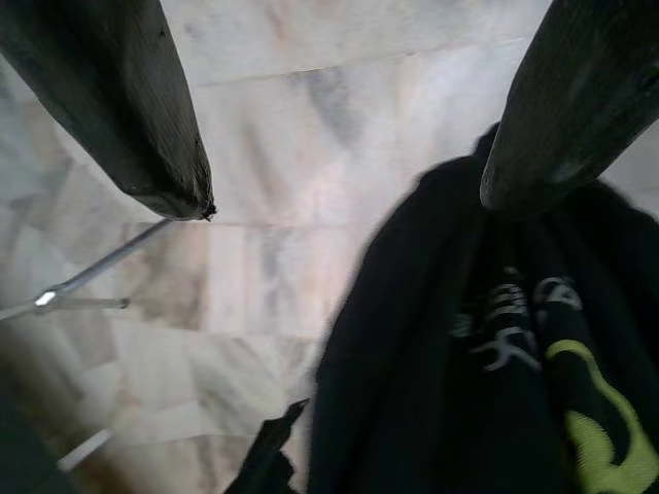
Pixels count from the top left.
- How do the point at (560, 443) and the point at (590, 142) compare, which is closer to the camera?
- the point at (590, 142)
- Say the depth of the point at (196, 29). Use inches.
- ~35.1 inches
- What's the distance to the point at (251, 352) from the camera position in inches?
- ~42.5 inches
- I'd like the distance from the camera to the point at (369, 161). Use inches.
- ~32.2 inches
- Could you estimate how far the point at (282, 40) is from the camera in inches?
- ~32.4 inches
